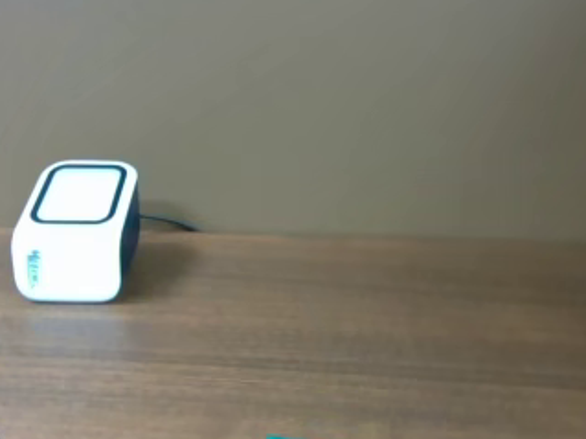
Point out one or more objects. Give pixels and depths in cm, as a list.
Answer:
- white scanner (76, 234): 48.5 cm

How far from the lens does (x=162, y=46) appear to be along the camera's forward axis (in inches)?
22.86

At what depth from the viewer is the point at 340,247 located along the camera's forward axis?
62.0 cm

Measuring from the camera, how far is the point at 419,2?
563 mm

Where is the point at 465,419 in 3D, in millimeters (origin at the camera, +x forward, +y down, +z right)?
(378, 130, 112)

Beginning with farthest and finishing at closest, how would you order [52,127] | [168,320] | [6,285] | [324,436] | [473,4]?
[52,127] → [473,4] → [6,285] → [168,320] → [324,436]

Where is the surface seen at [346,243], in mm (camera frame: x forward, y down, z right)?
(625, 26, 56)

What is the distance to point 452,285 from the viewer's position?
1.797 ft

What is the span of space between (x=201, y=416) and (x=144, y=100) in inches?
13.54

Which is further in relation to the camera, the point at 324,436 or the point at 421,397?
the point at 421,397

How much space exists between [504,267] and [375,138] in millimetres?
181

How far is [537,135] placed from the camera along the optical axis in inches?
23.93

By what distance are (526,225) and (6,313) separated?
20.38 inches

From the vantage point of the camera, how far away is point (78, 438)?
35.4 centimetres

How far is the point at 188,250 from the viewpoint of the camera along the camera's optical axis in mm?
602

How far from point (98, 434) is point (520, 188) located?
47.9cm

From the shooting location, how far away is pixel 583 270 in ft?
1.900

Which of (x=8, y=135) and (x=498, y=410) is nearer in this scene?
(x=498, y=410)
